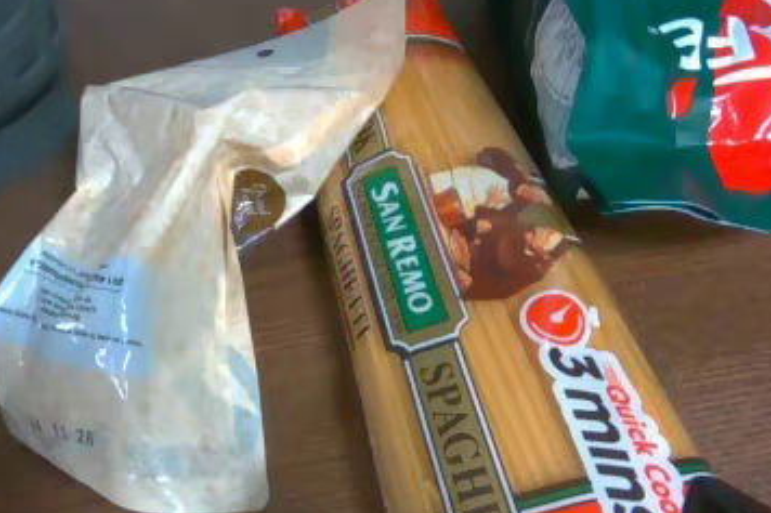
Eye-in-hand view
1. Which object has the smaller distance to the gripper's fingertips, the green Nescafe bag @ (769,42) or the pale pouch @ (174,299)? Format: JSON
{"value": "pale pouch"}
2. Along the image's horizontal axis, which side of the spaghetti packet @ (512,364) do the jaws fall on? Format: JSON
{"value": "left"}
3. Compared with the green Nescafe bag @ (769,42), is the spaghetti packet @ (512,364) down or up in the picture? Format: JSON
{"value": "down"}
